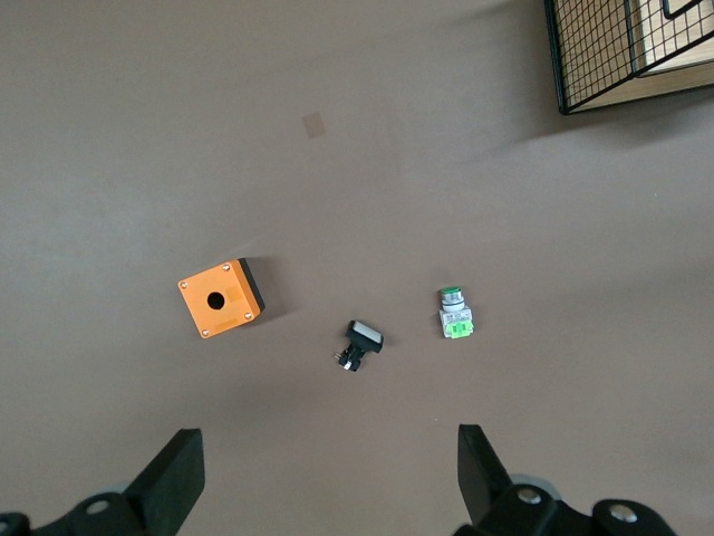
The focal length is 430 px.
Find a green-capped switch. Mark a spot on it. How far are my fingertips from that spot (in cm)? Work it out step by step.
Where the fingertips would meet: at (333, 436), depth: about 16.4 cm
Green-capped switch: at (453, 314), depth: about 56.2 cm
Ahead = object depth - fingertip depth = 56.2 - 16.4 = 39.8 cm
Right of the fingertips: about 13.1 cm
Down from the fingertips: about -0.9 cm
Straight-line distance = sqrt(ahead^2 + right^2 + down^2) = sqrt(39.8^2 + 13.1^2 + (-0.9)^2) = 41.9 cm
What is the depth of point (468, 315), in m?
0.560
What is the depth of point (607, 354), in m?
0.593
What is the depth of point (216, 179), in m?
0.565
